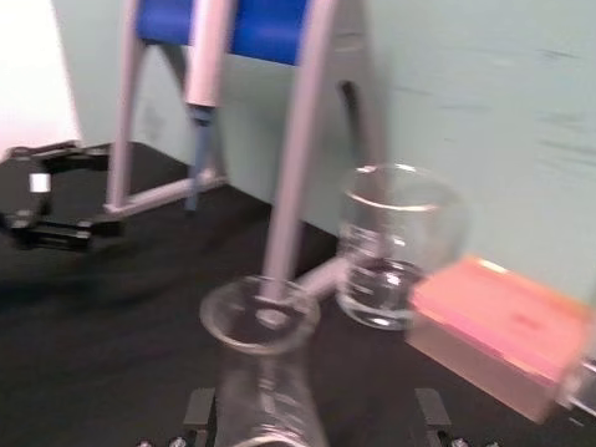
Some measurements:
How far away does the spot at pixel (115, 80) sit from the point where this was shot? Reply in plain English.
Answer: It's 86.4cm away.
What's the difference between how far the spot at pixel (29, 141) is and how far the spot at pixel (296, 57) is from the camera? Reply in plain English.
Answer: Looks like 64.2cm.
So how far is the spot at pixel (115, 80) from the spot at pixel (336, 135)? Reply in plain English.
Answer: They're about 52.7cm apart.
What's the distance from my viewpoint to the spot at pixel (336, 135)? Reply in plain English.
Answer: Around 51.4cm.
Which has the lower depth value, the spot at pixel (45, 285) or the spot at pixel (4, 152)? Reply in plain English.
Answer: The spot at pixel (45, 285) is closest.
